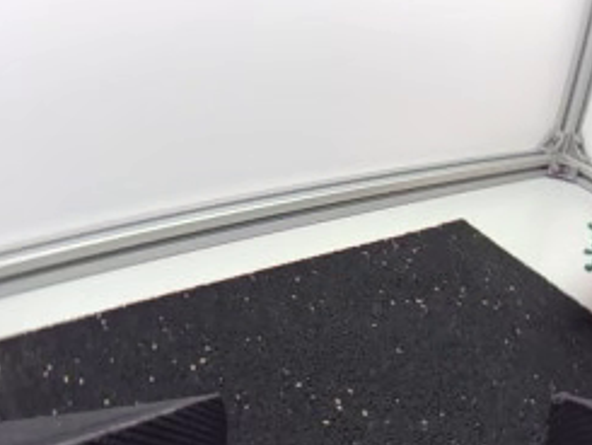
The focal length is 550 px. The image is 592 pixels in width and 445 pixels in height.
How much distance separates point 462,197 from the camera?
0.800 meters

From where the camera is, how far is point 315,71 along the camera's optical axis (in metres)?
0.638

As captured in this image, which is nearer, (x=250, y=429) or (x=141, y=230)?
(x=250, y=429)

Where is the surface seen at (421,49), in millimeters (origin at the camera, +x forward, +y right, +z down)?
(698, 162, -234)

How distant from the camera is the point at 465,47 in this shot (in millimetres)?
733

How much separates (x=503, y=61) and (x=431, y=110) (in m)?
0.155

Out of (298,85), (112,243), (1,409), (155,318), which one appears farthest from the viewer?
(298,85)

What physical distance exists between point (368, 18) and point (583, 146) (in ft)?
1.717

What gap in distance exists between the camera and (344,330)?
0.489 m

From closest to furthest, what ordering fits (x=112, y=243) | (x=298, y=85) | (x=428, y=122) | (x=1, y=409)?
(x=1, y=409), (x=112, y=243), (x=298, y=85), (x=428, y=122)

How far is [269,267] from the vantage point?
56.8 centimetres

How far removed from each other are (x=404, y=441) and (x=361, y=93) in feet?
1.479

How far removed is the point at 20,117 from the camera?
0.487 meters

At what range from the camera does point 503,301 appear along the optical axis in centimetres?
54.6

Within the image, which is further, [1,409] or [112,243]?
[112,243]

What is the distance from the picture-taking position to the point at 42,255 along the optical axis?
0.521 metres

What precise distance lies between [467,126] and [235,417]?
599 millimetres

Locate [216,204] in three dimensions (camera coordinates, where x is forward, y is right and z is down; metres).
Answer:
(0.634, -0.093, -0.021)

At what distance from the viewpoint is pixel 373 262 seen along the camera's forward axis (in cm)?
59.1

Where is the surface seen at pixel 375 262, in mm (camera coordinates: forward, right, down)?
(591, 86, 43)

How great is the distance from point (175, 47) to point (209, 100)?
74mm

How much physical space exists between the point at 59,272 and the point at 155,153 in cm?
16.3
